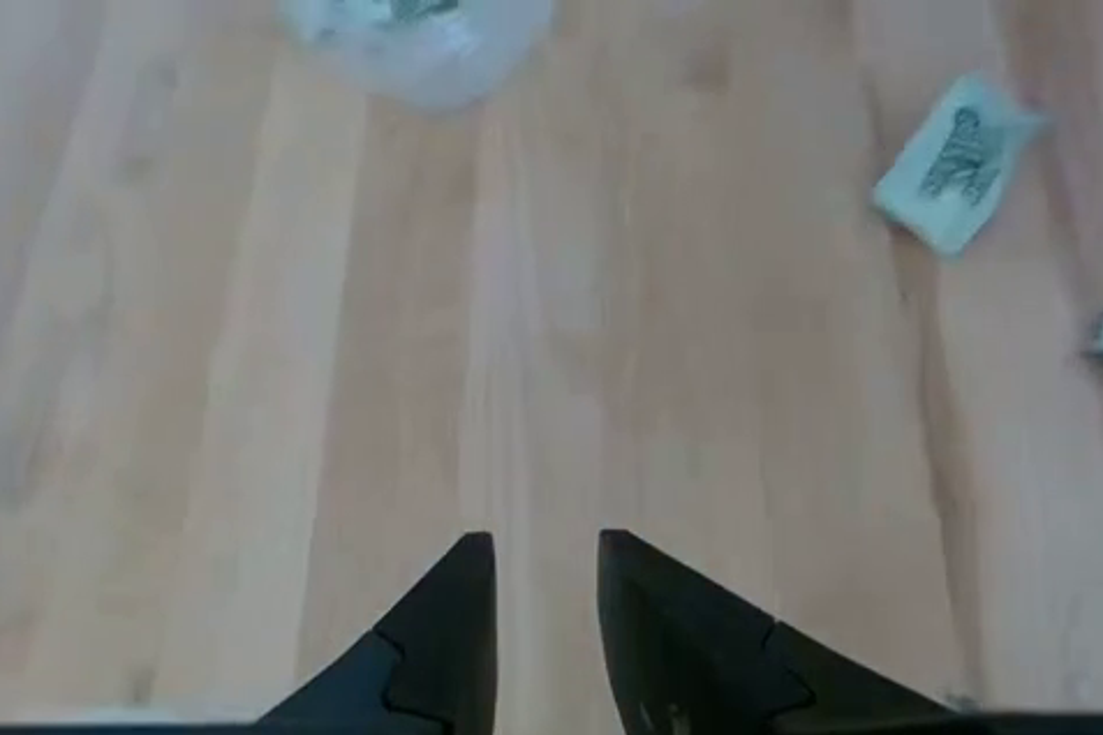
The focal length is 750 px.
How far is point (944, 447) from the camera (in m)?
0.213
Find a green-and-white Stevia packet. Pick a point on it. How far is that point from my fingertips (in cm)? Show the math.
Where the fingertips would meet: at (540, 555), depth ≈ 11.0 cm
Green-and-white Stevia packet: at (939, 192), depth ≈ 23.6 cm
Ahead = object depth - fingertip depth = 23.6 - 11.0 = 12.6 cm
Right of the fingertips ≈ 13.9 cm
Down from the fingertips ≈ -9.3 cm
Distance = √(ahead² + right² + down²) = √(12.6² + 13.9² + (-9.3)²) = 20.9 cm
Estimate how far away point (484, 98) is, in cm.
29.3
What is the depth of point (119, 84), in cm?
33.6
